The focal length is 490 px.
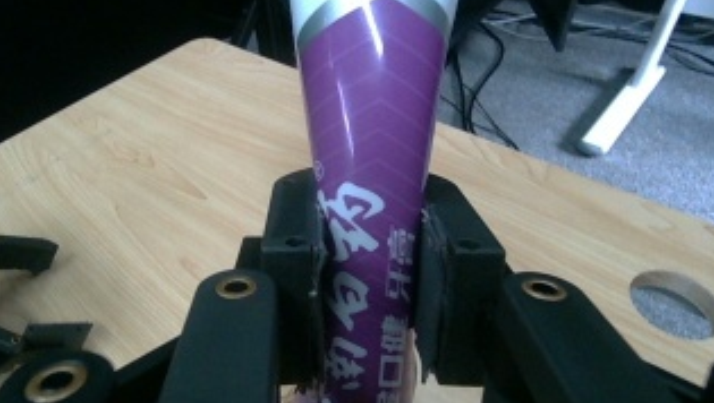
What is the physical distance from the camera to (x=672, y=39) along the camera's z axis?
1744 mm

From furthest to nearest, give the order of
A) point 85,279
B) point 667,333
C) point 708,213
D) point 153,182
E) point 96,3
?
point 708,213 → point 96,3 → point 153,182 → point 85,279 → point 667,333

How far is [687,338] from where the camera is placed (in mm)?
309

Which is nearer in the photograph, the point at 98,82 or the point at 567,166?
the point at 98,82

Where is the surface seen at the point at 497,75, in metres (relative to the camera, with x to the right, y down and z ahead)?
(0.449, -0.407, 1.625)

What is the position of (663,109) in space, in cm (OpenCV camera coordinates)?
(86.0, -26.1, 146.3)

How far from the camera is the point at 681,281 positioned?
343 mm

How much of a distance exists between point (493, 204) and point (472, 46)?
1514 mm

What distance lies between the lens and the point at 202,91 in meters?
0.516

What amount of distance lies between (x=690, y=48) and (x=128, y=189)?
74.38 inches

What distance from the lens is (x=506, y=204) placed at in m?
0.390

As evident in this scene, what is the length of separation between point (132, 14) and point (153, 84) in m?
0.671

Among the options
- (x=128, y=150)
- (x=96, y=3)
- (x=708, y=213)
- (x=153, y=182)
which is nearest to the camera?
(x=153, y=182)

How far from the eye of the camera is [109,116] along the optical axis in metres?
0.489

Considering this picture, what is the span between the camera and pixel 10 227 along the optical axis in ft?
1.247

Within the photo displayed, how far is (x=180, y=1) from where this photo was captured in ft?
3.880

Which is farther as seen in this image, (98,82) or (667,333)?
(98,82)

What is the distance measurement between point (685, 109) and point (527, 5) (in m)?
0.761

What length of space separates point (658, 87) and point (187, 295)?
1.630 metres

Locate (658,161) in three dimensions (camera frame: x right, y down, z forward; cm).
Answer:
(75.6, -10.1, 130.9)

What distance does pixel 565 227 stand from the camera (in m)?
0.372

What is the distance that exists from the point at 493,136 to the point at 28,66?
3.711 ft

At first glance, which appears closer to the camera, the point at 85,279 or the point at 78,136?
the point at 85,279
